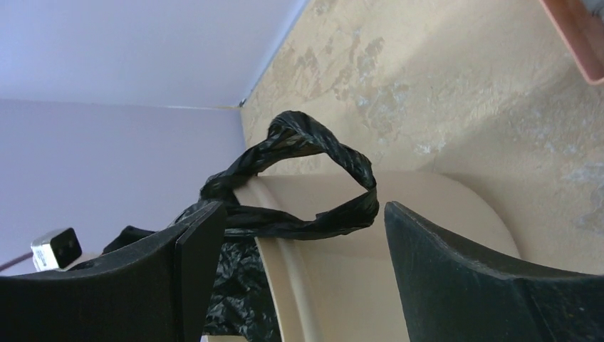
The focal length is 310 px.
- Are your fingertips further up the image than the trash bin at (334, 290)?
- yes
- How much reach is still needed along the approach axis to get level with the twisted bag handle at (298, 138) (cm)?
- around 6.0 cm
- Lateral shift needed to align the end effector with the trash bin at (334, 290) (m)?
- right 0.016 m
